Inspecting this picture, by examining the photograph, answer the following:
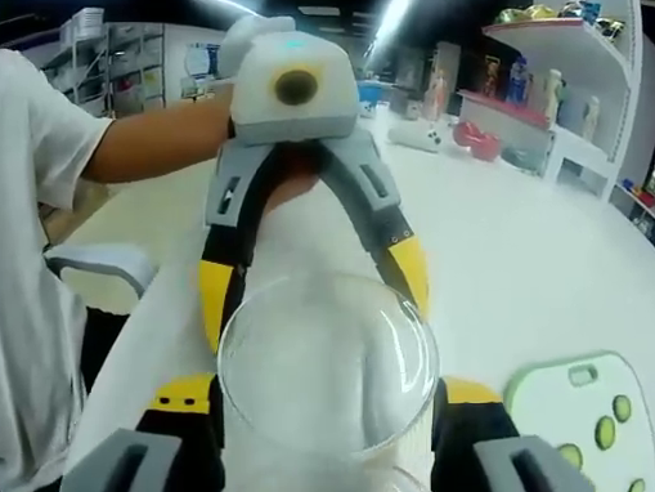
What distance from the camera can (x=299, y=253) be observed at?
247 mm

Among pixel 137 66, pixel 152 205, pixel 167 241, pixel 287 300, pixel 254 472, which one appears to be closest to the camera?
pixel 254 472

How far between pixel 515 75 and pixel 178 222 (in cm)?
211.5

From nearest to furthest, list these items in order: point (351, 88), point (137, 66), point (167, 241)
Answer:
point (351, 88), point (167, 241), point (137, 66)

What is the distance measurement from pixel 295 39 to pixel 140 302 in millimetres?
219

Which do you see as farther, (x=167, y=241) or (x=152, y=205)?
(x=152, y=205)

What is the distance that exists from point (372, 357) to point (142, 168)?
0.321 metres

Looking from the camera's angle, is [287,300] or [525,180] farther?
[525,180]

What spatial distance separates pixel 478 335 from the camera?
7.05 inches

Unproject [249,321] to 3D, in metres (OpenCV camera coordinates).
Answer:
(-0.043, 0.041, 0.141)

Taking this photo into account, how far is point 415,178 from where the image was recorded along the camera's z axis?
0.418 meters

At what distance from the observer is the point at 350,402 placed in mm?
122

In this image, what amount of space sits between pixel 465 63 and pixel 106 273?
6.563m

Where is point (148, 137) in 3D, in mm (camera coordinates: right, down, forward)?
(-206, -126, 245)

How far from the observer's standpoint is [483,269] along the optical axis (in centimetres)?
24.3

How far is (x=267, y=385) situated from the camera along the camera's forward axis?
12.4cm

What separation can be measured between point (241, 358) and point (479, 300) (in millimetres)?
196

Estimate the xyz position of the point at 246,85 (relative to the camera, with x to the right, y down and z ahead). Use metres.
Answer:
(-0.044, -0.087, 0.124)

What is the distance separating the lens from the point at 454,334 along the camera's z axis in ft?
0.593

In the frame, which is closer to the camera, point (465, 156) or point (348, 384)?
point (348, 384)

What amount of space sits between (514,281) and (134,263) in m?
0.495

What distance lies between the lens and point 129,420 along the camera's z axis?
107 millimetres

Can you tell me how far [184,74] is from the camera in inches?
168.31
